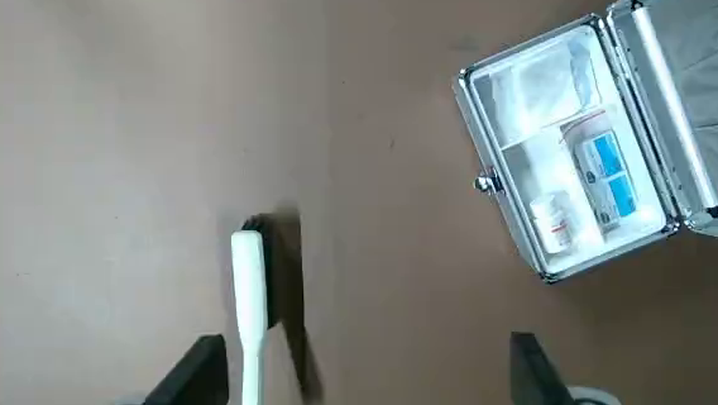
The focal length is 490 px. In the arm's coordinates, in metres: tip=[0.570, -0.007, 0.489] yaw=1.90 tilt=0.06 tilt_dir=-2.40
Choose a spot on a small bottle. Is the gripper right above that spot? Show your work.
Small bottle: at (547, 215)
Spot straight below the gripper: (403, 184)
Gap right in the image ≈ 0.159 m
Gap up in the image ≈ -0.023 m
Image right, in the arm's axes = (cos(yaw), sin(yaw)) = (cos(1.90), sin(1.90)) = (-0.323, 0.946)
Image up, in the arm's axes = (-sin(yaw), cos(yaw)) = (-0.946, -0.323)
Move = gap right · image right + gap up · image up = 0.159 · (-0.323, 0.946) + (-0.023) · (-0.946, -0.323) = (-0.030, 0.158) m
Target = tip + move = (0.570, -0.007) + (-0.030, 0.158) = (0.540, 0.151) m
Distance to move = √((-0.030)² + 0.158²) = 0.161 m
Lined up (within 0.02 m)? 0.161 ≥ 0.02, so no
